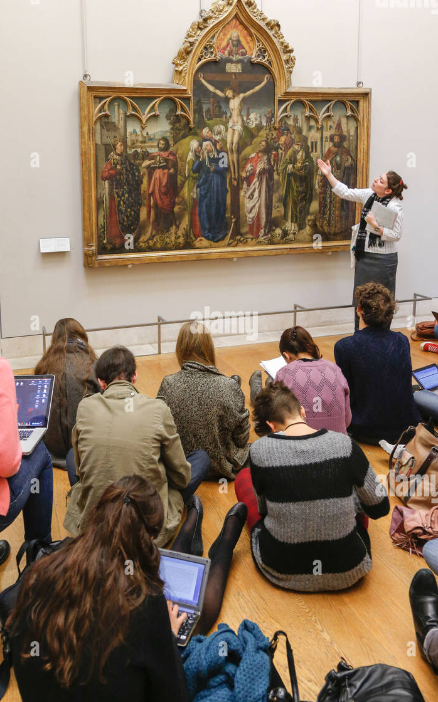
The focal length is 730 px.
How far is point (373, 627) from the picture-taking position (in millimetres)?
4271

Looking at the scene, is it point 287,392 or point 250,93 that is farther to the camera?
point 250,93

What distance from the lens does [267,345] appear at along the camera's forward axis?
1034 cm

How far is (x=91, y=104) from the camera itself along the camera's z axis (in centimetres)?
903

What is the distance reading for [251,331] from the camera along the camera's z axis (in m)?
10.7

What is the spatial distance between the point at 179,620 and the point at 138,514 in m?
1.12

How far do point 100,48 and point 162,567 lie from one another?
7.22m

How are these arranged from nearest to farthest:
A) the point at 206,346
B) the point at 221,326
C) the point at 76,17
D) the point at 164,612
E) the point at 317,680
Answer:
the point at 164,612
the point at 317,680
the point at 206,346
the point at 76,17
the point at 221,326

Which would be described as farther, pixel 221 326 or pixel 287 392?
pixel 221 326

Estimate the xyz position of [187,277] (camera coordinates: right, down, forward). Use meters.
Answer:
(-0.45, -1.04, 10.24)

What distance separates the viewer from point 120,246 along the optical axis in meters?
9.59

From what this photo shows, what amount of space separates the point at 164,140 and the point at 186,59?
1050 millimetres

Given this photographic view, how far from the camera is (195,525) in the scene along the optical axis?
5.02 metres

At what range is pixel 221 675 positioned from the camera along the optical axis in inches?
126

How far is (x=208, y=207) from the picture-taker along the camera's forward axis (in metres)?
10.0

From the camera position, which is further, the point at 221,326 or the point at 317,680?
the point at 221,326

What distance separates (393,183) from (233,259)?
245cm

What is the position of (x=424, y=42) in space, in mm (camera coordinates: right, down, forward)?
(3145, -4719, 11124)

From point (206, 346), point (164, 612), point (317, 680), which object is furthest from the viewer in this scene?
point (206, 346)

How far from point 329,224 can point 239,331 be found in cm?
209

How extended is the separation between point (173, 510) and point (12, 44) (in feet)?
20.8

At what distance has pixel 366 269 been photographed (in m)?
10.3

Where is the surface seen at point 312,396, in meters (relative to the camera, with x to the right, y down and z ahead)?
(0.71, 0.35, 5.55)
